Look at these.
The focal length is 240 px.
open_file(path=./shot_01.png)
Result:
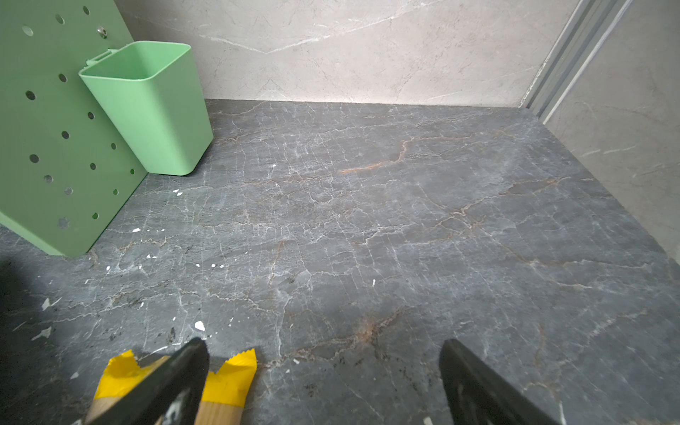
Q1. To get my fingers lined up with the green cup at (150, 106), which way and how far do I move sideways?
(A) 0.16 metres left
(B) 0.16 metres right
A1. A

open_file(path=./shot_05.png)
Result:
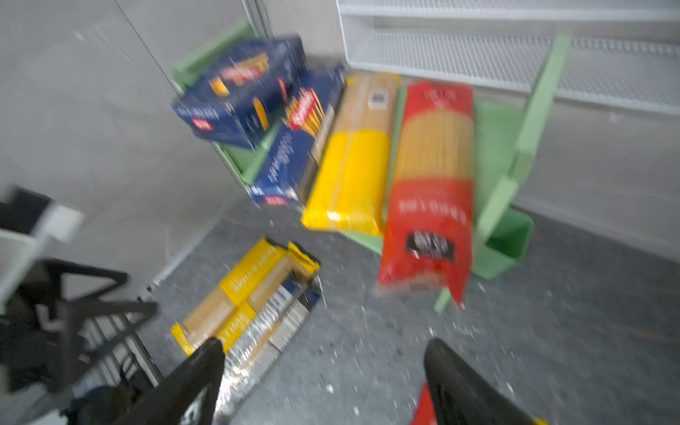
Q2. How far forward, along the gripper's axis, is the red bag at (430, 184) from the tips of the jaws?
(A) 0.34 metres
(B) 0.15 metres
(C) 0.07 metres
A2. B

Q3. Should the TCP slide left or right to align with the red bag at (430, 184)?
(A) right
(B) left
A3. A

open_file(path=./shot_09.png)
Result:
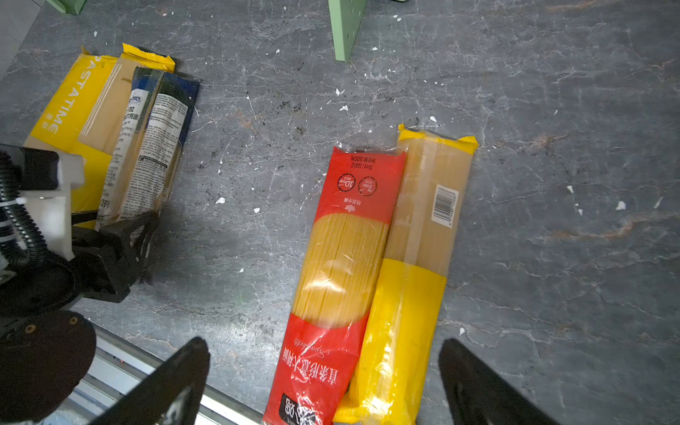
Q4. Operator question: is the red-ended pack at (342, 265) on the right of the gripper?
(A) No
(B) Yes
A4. B

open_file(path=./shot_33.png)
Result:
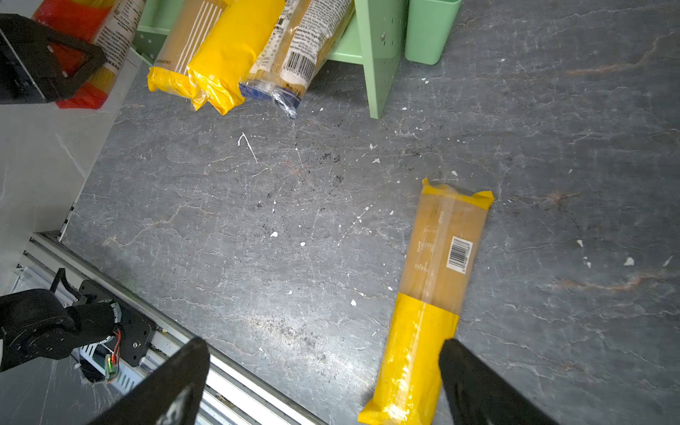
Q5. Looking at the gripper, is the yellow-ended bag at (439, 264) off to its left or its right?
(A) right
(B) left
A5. A

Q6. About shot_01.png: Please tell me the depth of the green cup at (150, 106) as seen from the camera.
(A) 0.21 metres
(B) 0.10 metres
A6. A

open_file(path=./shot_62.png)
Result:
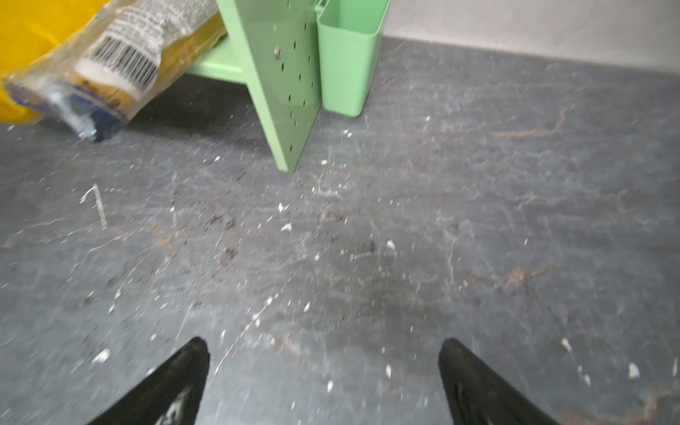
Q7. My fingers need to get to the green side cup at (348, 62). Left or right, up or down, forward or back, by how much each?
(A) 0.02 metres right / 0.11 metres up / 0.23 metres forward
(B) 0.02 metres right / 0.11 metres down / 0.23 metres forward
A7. A

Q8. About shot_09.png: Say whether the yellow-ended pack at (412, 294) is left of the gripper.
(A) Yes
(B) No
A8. B

